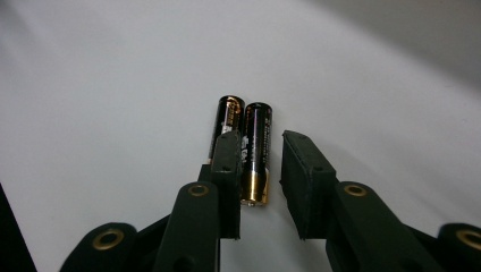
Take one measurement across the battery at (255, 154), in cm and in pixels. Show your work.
Physical size: about 4.4 cm
Endpoints: (253, 205), (258, 102)
Apparent size = sqrt((258 - 253)^2 + (205 - 102)^2) = 103 px
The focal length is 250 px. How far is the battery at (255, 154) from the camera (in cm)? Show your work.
Distance = focal length * physical size / apparent size = 250 * 4.4 / 103 = 10.7 cm
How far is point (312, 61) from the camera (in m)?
0.14
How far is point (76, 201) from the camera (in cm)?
12.6
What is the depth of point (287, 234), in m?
0.11
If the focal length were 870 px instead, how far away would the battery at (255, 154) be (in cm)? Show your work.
Distance = focal length * physical size / apparent size = 870 * 4.4 / 103 = 37.2 cm
